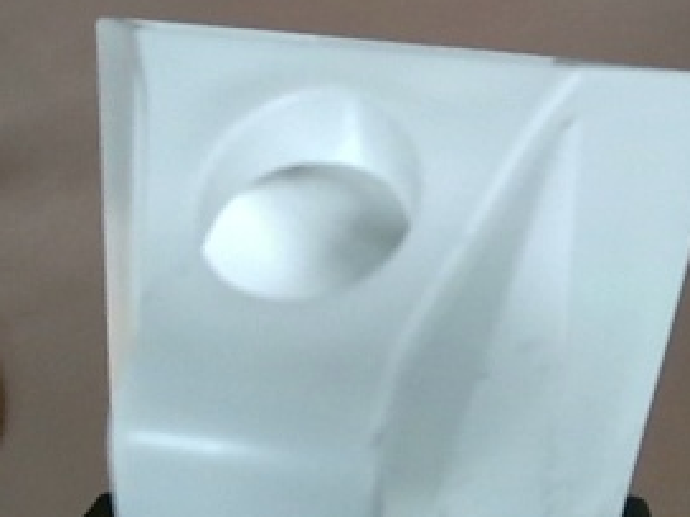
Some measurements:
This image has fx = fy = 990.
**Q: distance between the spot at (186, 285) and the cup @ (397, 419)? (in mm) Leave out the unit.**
27

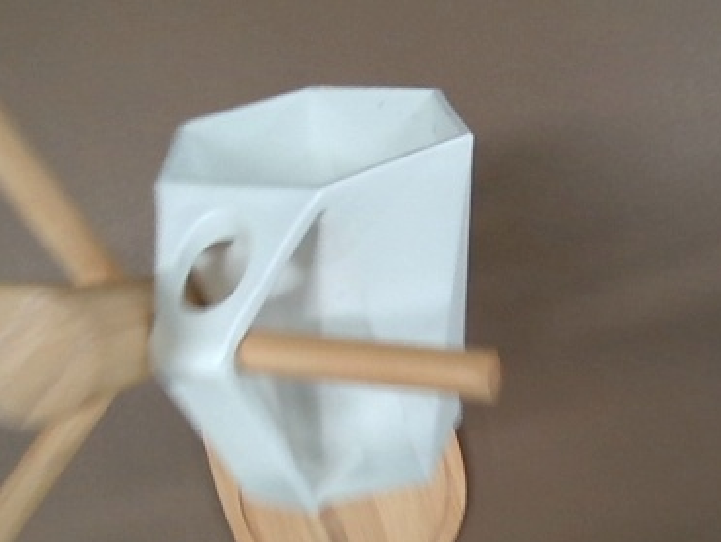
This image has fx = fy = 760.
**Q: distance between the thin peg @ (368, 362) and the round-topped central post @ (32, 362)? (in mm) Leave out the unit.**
61

